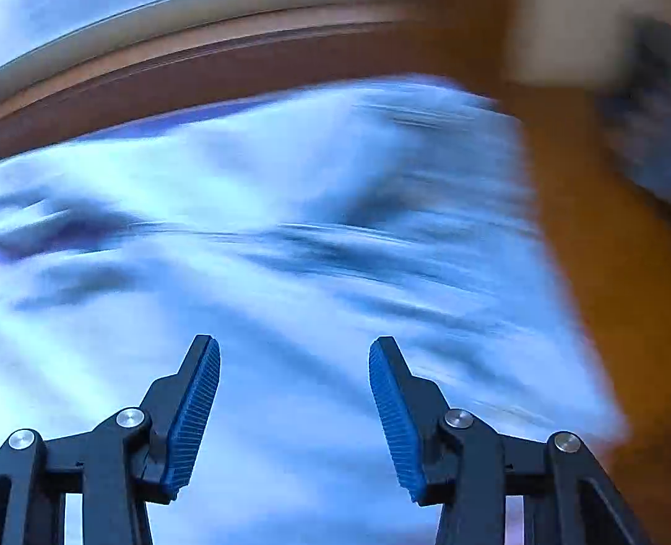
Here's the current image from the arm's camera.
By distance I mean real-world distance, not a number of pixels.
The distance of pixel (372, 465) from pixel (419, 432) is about 0.09 m.
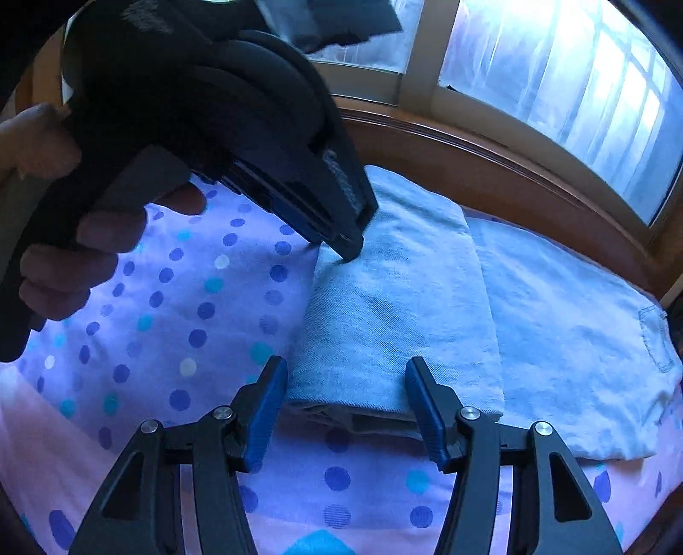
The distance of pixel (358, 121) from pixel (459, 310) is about 0.24 m.
